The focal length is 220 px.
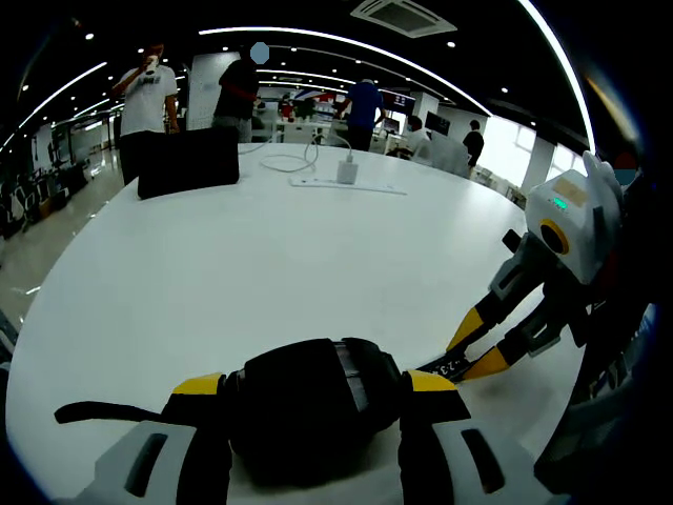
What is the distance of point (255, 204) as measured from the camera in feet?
1.141

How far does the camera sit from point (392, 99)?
118.30 inches

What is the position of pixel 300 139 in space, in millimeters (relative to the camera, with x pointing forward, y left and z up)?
(2800, 351, 1801)

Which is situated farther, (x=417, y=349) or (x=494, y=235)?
(x=494, y=235)

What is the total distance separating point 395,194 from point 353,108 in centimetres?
258.6

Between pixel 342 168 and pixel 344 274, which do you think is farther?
pixel 342 168

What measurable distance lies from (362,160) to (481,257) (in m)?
0.606

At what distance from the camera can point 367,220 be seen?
361 mm

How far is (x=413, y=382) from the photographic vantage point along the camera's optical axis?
0.085 metres

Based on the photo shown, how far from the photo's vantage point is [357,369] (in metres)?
0.075

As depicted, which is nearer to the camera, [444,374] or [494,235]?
[444,374]

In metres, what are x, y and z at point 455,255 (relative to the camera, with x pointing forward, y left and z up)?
(0.326, -0.218, 0.019)

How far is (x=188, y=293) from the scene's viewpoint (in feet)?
0.616

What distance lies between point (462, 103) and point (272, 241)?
679.2cm

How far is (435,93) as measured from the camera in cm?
407.6

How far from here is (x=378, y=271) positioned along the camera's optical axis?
0.257 metres

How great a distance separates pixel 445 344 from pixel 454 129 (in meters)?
6.898
